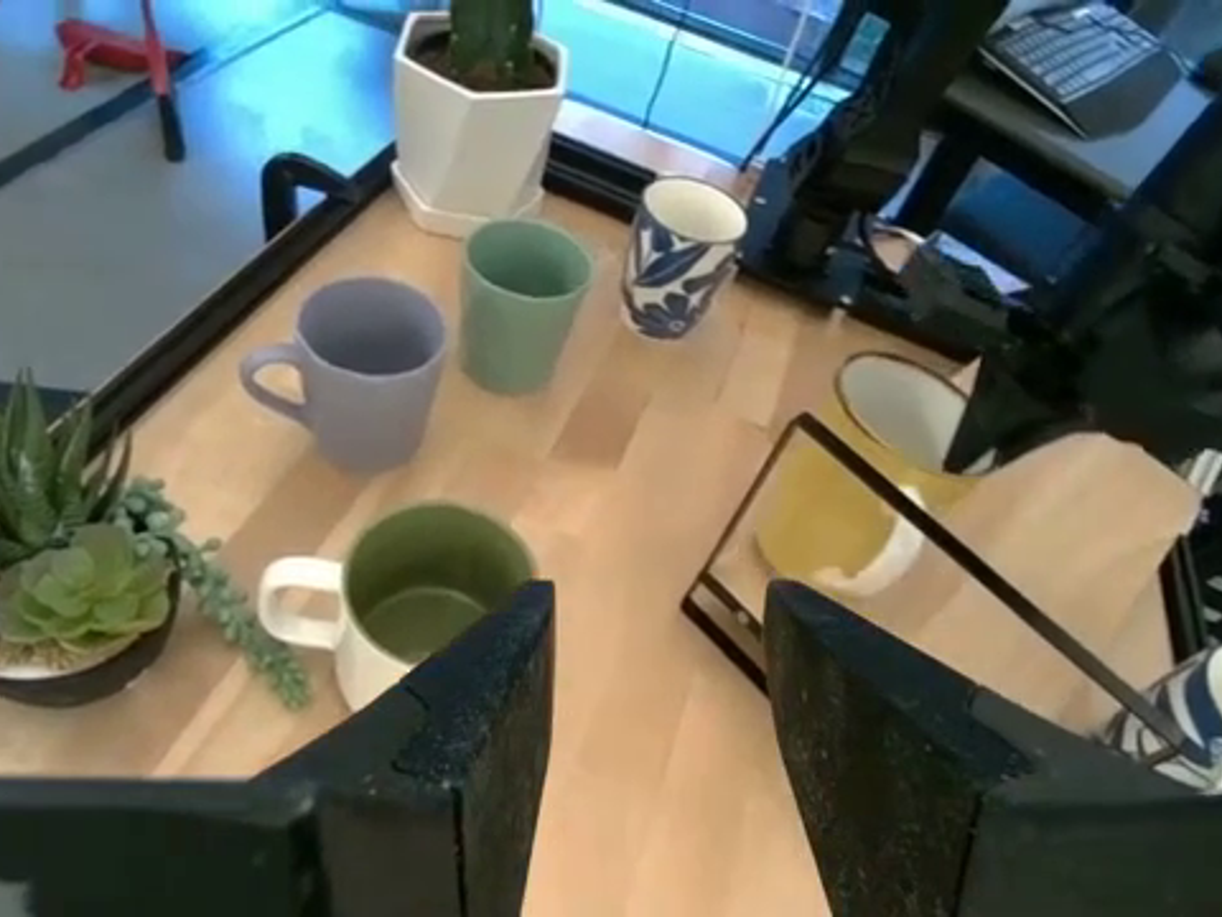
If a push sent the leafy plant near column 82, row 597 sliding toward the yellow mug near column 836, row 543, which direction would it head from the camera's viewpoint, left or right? Right.
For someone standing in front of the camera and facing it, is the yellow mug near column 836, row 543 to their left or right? Left.
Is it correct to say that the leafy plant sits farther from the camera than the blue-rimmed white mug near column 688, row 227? No.
